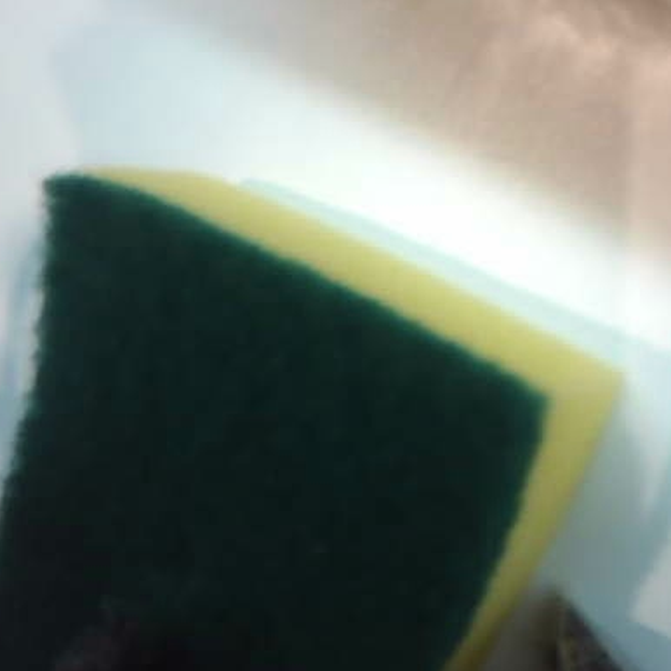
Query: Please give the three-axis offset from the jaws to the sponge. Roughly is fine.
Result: 1 centimetre to the left, then 2 centimetres up, then 1 centimetre forward
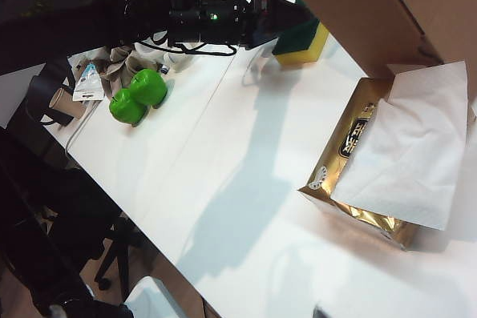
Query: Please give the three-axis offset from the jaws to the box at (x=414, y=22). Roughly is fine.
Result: 14 centimetres to the right, then 4 centimetres up, then 22 centimetres forward
